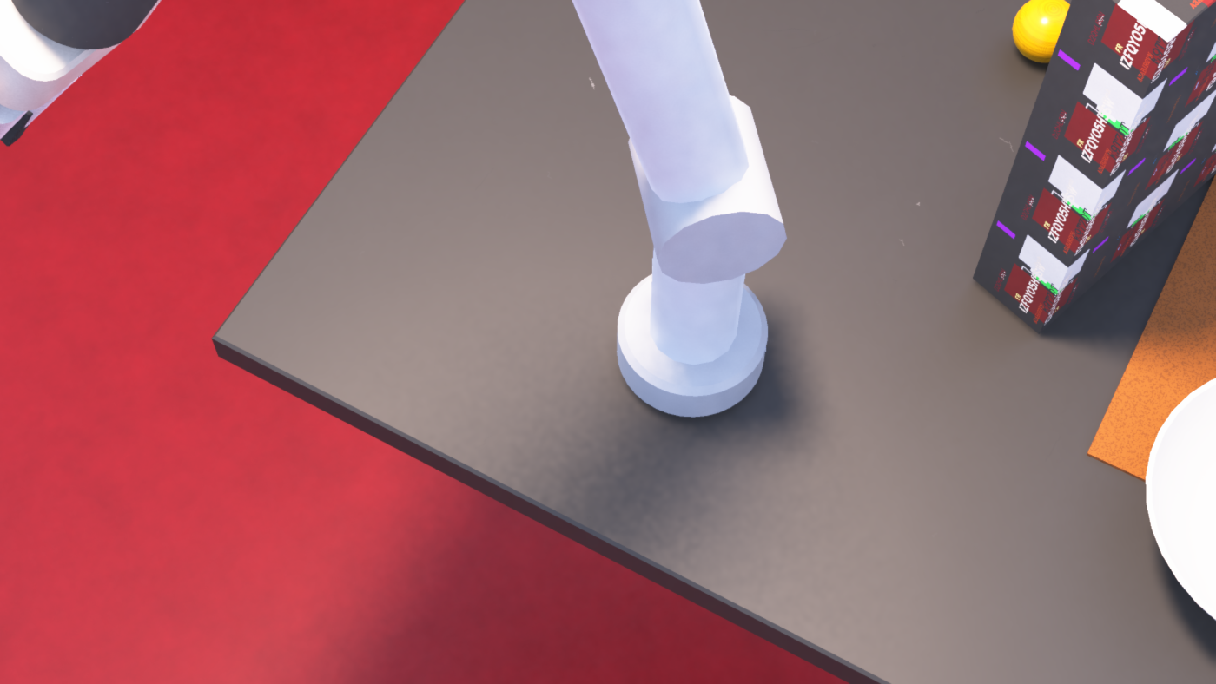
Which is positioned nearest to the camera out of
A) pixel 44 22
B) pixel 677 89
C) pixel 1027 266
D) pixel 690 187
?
pixel 44 22

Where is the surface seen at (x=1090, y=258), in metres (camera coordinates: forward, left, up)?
(1.067, -0.279, 0.048)

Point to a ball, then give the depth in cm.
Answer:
(1039,28), 117.8 cm

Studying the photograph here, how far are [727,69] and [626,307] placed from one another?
0.700ft

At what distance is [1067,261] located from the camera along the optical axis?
1038mm

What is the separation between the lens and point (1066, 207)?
1.006 m

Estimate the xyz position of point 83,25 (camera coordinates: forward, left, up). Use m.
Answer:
(0.654, 0.186, 0.112)

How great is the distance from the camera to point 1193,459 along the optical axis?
1051mm

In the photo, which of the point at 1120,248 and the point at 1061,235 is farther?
the point at 1120,248

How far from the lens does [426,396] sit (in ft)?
3.578

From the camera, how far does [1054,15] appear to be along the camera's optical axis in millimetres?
1177

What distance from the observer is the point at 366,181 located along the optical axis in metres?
1.163

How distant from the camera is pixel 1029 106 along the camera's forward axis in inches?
47.02

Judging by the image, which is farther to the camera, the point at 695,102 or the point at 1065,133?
the point at 1065,133

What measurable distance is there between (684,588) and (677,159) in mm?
286

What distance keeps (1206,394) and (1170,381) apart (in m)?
0.057

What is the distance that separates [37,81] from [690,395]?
19.05 inches

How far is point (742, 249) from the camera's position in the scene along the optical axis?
3.070 feet
